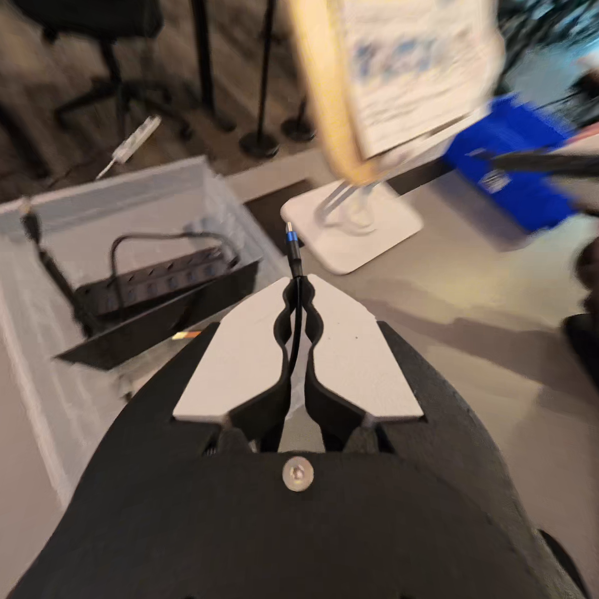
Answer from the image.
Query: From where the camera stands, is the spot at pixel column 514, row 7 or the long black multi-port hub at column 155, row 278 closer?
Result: The long black multi-port hub at column 155, row 278.
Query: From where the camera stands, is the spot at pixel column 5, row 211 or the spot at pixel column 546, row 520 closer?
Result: The spot at pixel column 5, row 211.
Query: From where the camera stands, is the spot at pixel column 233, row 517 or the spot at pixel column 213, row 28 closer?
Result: The spot at pixel column 233, row 517.
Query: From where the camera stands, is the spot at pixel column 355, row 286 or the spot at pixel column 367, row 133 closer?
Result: The spot at pixel column 367, row 133.
